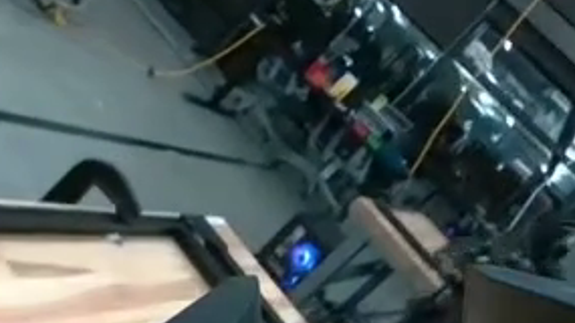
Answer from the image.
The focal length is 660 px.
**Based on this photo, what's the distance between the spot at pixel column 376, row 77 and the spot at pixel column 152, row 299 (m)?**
3.74

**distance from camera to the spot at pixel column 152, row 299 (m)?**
0.73

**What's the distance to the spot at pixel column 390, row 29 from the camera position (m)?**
4.33

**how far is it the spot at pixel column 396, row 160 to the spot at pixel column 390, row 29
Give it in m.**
0.87

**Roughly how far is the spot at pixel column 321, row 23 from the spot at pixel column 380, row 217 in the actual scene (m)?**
2.51

